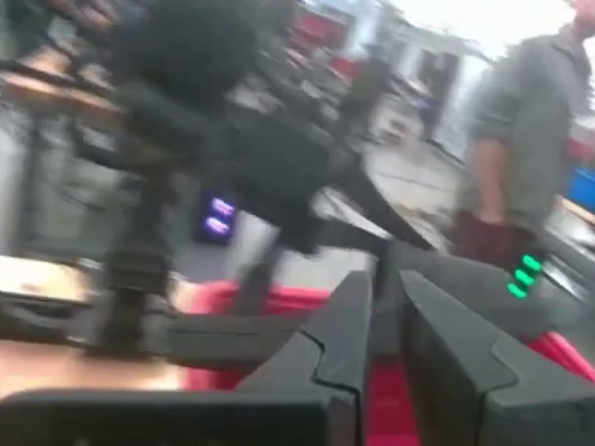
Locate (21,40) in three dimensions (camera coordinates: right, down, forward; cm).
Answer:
(-111.8, -74.2, 198.2)

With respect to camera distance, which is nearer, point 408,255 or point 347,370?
point 347,370

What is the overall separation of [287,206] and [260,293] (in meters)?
0.055

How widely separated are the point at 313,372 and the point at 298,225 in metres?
0.220

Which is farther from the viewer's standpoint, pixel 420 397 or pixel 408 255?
pixel 408 255

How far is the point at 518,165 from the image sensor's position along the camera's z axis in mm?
1523

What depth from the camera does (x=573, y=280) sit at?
335.4 centimetres

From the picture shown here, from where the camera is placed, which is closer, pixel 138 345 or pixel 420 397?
pixel 420 397

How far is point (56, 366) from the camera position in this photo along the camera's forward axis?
0.602 meters

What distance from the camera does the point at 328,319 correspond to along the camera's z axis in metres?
0.080

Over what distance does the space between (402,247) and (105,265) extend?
433mm

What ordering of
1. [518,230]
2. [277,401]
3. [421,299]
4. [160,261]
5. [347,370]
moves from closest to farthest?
[277,401] < [347,370] < [421,299] < [160,261] < [518,230]

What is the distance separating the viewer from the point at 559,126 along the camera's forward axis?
4.808 ft

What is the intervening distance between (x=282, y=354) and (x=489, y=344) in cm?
3.1

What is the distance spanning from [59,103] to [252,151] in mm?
1581

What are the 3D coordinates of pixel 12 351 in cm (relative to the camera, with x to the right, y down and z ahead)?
(-34.7, 15.7, 60.0)

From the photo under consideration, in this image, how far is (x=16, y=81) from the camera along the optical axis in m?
1.607

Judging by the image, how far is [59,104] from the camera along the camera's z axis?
161.3 centimetres

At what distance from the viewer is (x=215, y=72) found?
0.264 m

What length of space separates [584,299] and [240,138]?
3750 millimetres

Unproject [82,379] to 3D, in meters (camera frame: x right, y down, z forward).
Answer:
(-0.261, 0.191, 0.595)

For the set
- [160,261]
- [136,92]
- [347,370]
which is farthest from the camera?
[160,261]

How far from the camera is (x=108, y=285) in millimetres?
613
